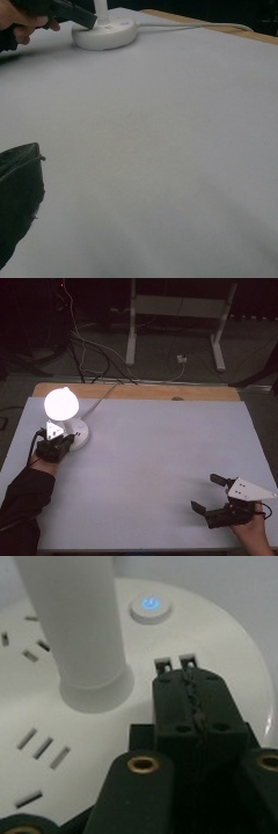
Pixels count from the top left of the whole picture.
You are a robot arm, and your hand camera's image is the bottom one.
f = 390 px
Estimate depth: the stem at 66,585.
Around 8.6 centimetres
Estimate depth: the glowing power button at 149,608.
Around 14.4 centimetres
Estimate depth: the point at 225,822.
Around 8.2 centimetres
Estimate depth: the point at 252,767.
Around 7.1 centimetres
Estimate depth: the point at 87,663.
Around 10.8 centimetres
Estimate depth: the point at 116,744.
Around 11.2 centimetres
